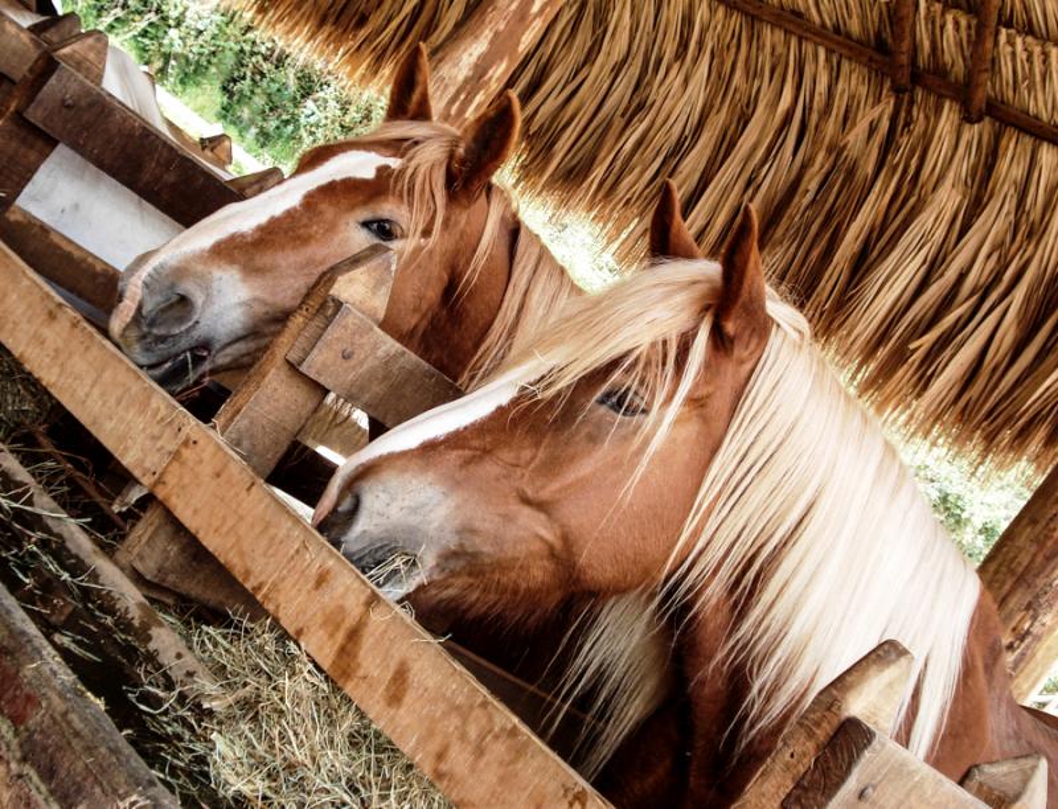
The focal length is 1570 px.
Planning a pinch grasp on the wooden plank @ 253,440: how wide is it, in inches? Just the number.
4.0
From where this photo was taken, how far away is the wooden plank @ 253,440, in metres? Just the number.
2.155
